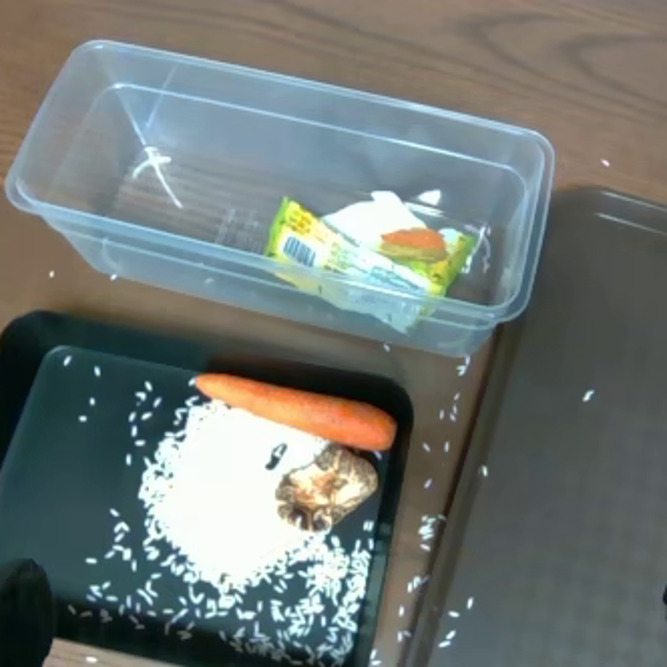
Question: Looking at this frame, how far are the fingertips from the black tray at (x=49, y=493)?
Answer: ~38.4 centimetres

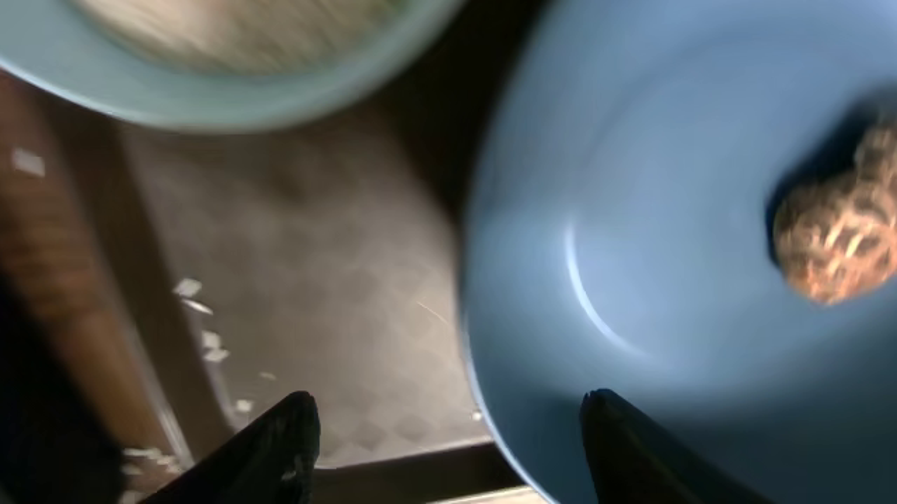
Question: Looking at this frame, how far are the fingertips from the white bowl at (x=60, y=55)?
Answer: ~11.4 centimetres

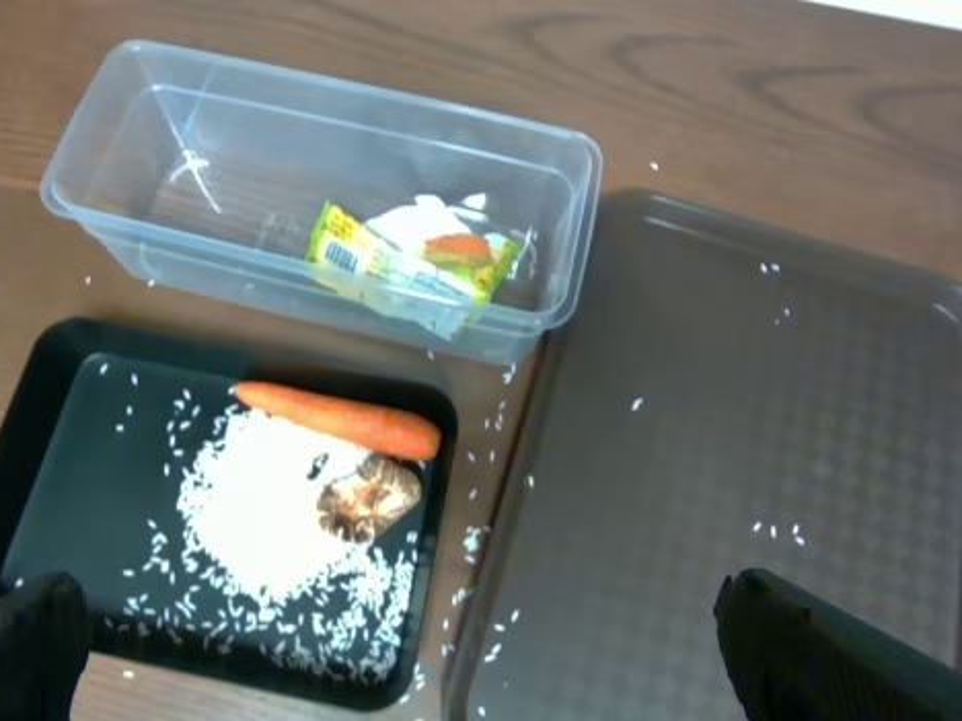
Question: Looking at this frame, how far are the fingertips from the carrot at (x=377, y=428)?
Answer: ~31.8 centimetres

